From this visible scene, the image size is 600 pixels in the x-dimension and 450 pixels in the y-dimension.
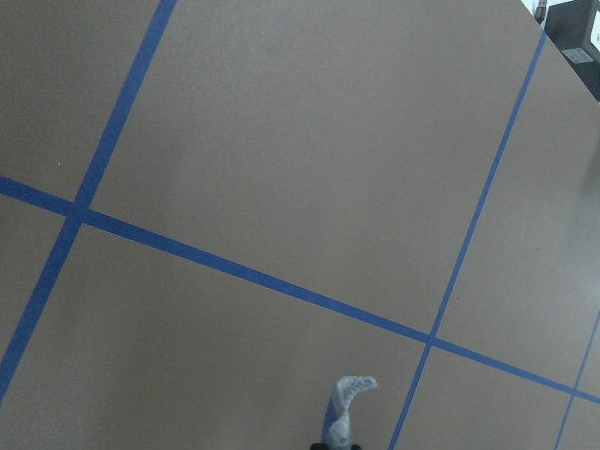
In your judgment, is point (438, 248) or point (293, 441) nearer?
point (293, 441)

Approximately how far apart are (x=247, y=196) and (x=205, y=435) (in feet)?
0.65

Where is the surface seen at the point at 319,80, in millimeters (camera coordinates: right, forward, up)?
(17, 393, 123)

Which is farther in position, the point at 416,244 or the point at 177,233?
the point at 416,244

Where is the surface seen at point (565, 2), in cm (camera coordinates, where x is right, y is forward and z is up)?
(41.5, 71.5, 34.7)

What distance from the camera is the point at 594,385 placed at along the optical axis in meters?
0.79

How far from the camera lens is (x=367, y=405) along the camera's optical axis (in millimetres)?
483

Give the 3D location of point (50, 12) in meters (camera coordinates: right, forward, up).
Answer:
(-0.151, 0.279, 0.128)

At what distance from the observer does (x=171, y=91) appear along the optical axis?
32.6 centimetres

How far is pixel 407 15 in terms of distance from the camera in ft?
1.44

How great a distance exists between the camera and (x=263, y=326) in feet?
1.30

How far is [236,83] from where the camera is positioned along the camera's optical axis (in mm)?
352

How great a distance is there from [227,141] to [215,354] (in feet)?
0.56

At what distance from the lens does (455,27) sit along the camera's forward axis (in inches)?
18.76

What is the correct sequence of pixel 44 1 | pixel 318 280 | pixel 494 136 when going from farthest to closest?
1. pixel 494 136
2. pixel 318 280
3. pixel 44 1

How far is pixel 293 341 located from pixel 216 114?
0.21m

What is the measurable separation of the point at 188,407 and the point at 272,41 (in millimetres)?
296

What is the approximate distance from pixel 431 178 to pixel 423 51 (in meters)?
0.13

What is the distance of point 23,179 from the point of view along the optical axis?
0.931 ft

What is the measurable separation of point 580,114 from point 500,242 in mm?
234

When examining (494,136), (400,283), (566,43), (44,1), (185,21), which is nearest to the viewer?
(44,1)

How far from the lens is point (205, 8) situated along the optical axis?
0.33 m

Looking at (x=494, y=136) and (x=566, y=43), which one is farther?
(x=566, y=43)
